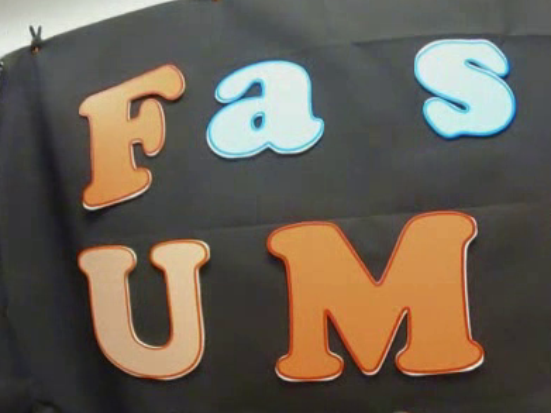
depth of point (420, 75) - 795 mm
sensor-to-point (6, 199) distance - 981 mm
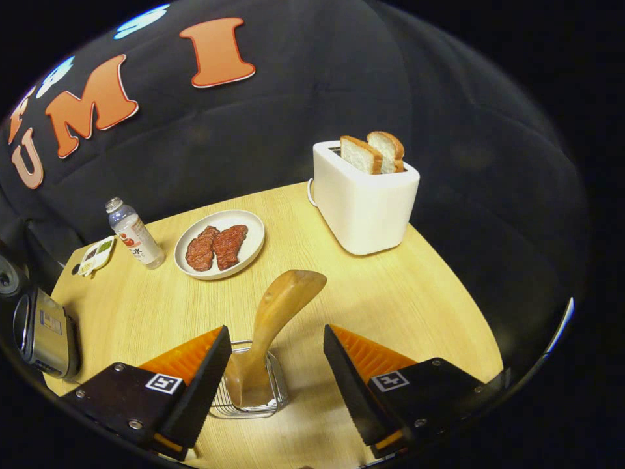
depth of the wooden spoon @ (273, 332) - 109 mm
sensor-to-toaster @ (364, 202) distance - 274 mm
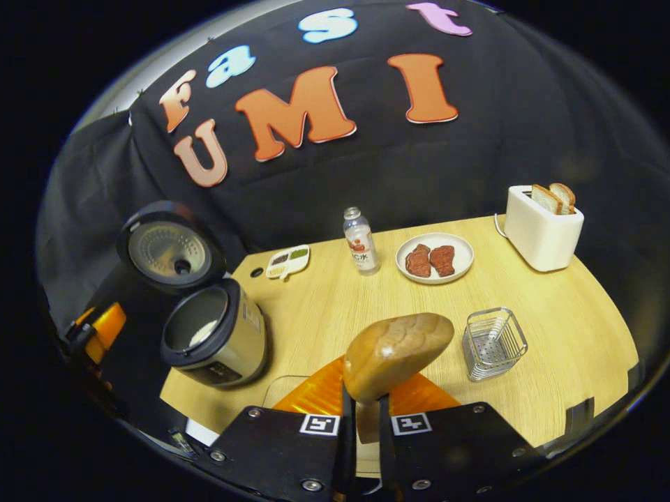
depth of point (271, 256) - 864 mm
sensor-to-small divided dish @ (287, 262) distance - 745 mm
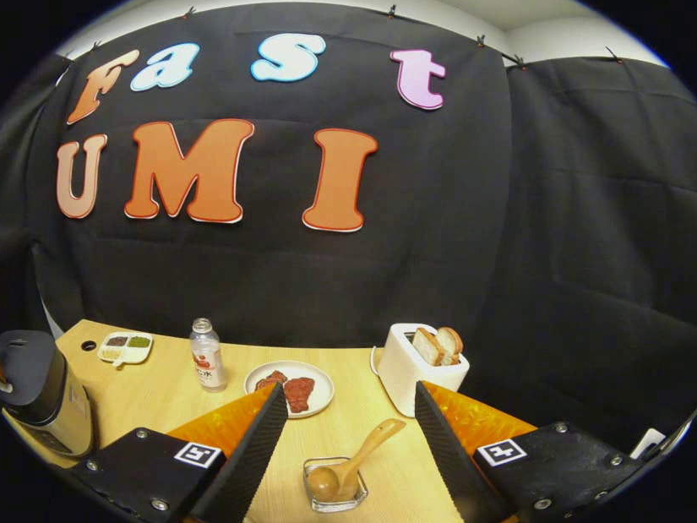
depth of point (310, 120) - 614 mm
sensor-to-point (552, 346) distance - 561 mm
